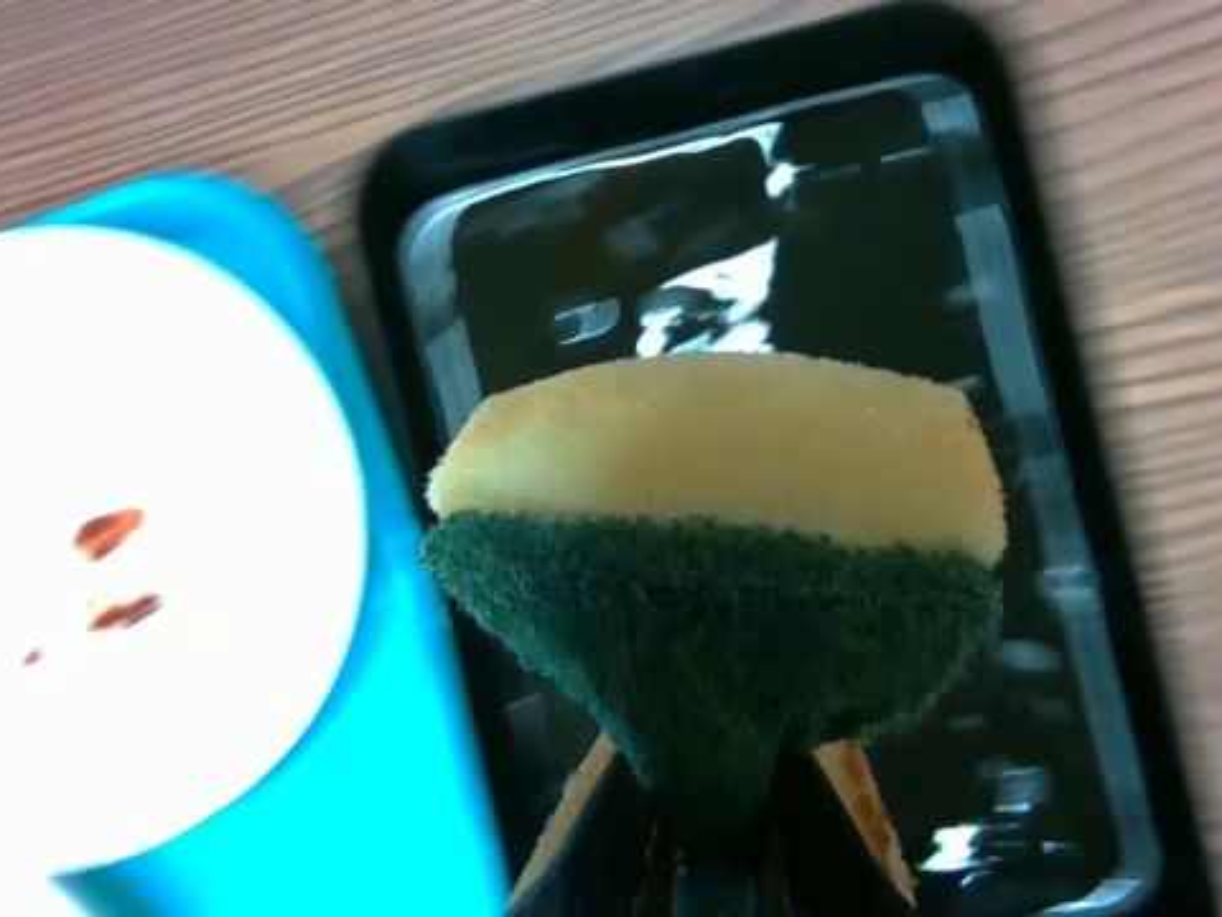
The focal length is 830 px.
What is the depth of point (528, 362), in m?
0.254
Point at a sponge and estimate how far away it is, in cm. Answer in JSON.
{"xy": [714, 538], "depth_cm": 6.3}
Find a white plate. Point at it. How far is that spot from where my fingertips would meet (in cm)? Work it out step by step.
Where the fingertips would meet: pixel (708, 758), depth ≈ 9.5 cm
White plate: pixel (115, 385), depth ≈ 26.1 cm
Forward = object depth - fingertip depth = 26.1 - 9.5 = 16.6 cm
Right of the fingertips ≈ -18.9 cm
Down from the fingertips ≈ -5.7 cm
Distance = √(forward² + right² + down²) = √(16.6² + (-18.9)² + (-5.7)²) = 25.8 cm
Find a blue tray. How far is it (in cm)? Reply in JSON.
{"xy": [357, 836], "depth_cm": 26.0}
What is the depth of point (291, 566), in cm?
25.5
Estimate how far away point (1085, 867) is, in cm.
24.7
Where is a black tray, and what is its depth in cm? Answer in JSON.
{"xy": [765, 194], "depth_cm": 25.0}
